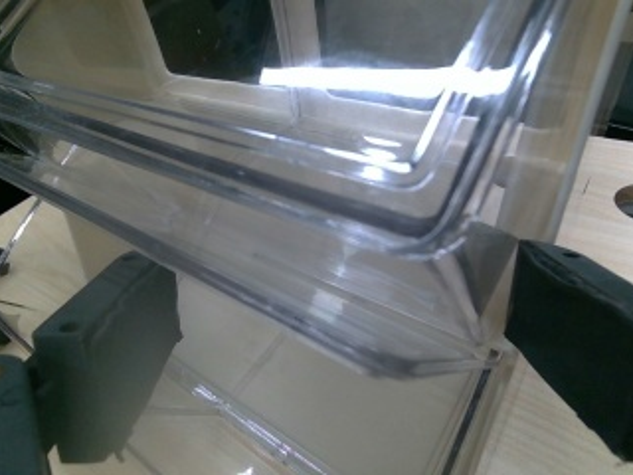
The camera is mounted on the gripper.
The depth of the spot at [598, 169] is 36.4 cm.
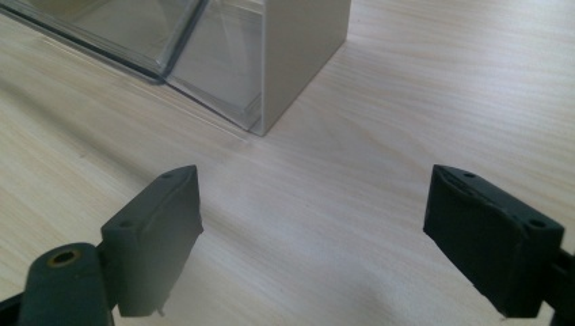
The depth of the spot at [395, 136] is 19.4 cm.
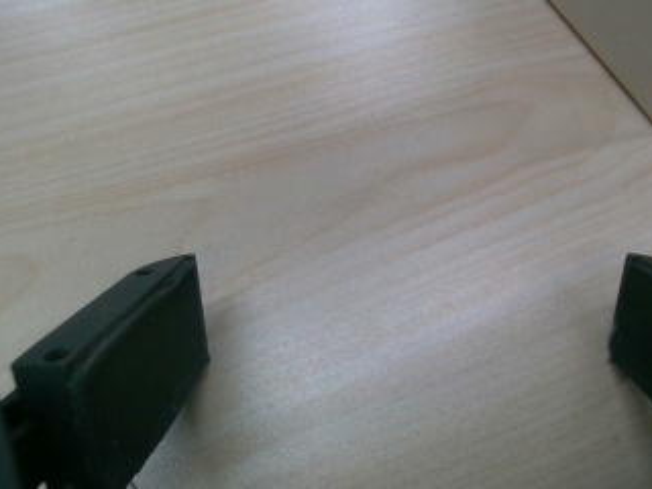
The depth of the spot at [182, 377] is 8.6 cm.
